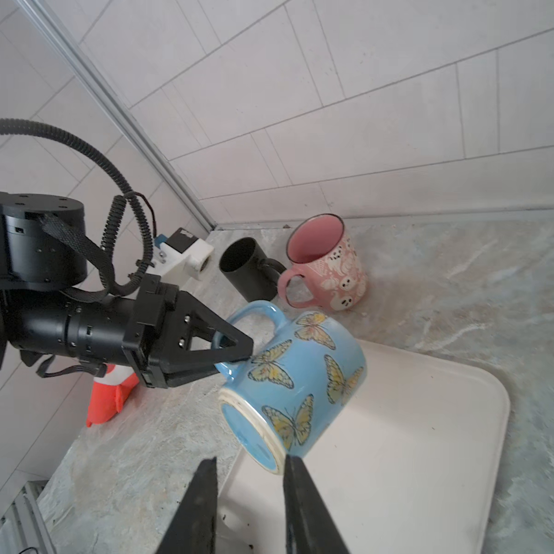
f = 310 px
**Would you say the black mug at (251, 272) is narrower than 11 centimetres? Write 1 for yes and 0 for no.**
1

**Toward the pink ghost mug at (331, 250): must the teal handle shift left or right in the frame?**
Right.

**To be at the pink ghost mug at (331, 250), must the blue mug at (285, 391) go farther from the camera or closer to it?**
Farther.

